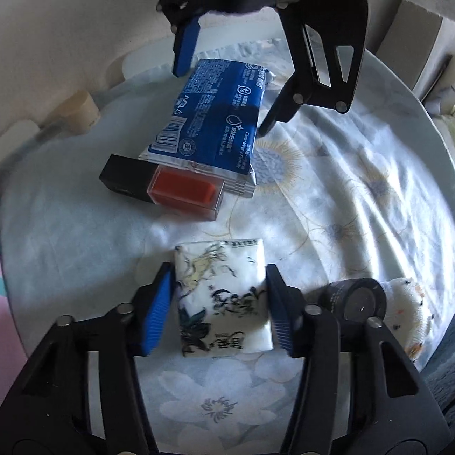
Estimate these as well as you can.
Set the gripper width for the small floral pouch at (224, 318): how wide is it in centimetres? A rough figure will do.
My estimate is 4cm.
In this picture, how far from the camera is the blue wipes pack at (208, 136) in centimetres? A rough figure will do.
It's roughly 15cm from the lens.
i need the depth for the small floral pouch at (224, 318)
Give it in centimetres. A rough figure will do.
It's about 10cm away.
